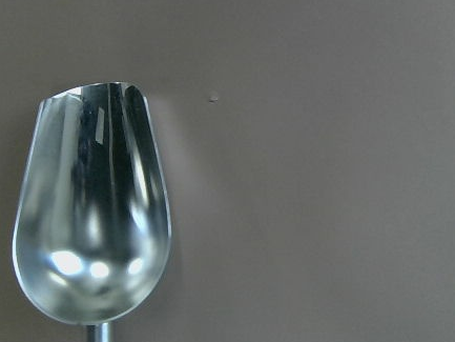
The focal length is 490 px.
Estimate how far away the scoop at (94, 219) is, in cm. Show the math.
Actual size ≈ 15.3 cm
Edge pixels: (76, 323), (120, 82)
Size in the image = √((120 - 76)² + (323 - 82)²) = 245 px
Distance = focal length · actual size / size in the image = 490 · 15.3 / 245 = 30.6 cm
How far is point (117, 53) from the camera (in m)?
0.320
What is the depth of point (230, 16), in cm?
31.4
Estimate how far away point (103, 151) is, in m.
0.300
